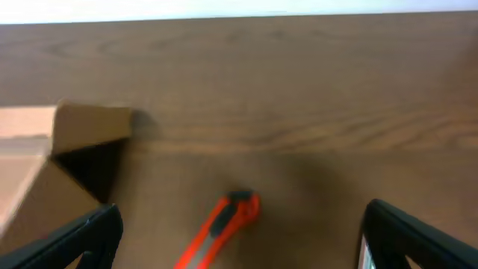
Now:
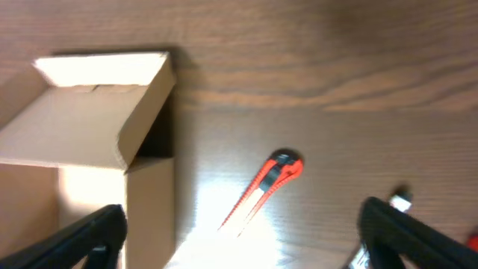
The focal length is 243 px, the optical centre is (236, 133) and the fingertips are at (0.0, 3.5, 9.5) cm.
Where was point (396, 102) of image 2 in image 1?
[333, 145]
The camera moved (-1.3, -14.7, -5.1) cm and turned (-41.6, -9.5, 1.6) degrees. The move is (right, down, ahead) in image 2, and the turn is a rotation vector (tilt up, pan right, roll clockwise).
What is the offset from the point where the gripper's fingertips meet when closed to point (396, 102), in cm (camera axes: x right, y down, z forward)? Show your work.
In image 1: (333, 145)
Lens distortion: small
Corrected for the turn = (333, 145) rotated by (41.6, 9.5, -1.6) degrees = (422, -79)
Shift in y = -79 − 102 = -181 px
Pixels from centre = -79 − 133 = -212 px
Depth = (focal length × move down − pixels from centre × move ahead) / shift = (243 × (-14.7) − (-212) × (-5.1)) / (-181) = (-3572.1 − 1081.2) / (-181) = -4653.3 / (-181) = 25.7 cm
Right of the camera ≈ 17.1 cm
Down from the camera ≈ -3.3 cm
From the fingertips = (right, down, depth) − fingertips = (17.1, -3.3, 25.7) − (0.0, 3.5, 9.5) = (17.1, -6.8, 16.2) cm
Between the fingers? no
